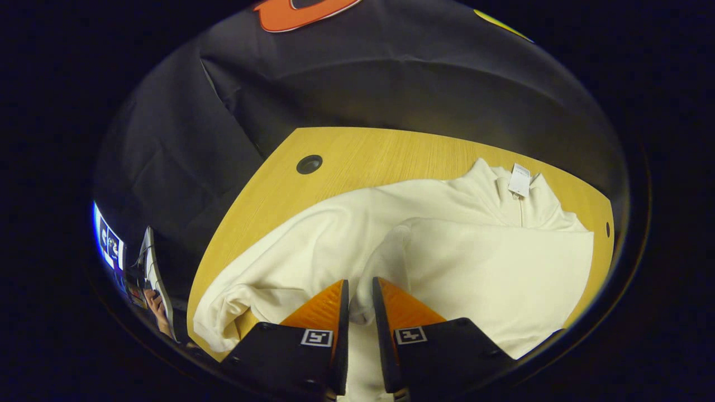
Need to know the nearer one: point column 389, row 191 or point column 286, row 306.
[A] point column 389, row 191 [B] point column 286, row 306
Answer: [B] point column 286, row 306
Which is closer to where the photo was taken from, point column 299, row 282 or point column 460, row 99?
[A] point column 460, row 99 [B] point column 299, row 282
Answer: [B] point column 299, row 282
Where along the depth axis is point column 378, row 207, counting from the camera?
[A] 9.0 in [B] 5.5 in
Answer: [A] 9.0 in
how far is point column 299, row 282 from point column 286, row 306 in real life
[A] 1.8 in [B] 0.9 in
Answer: [A] 1.8 in
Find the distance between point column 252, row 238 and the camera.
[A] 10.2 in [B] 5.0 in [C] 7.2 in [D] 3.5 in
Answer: [A] 10.2 in
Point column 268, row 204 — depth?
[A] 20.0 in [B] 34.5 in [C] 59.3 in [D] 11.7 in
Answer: [D] 11.7 in
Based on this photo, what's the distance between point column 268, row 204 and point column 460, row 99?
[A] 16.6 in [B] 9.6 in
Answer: [A] 16.6 in
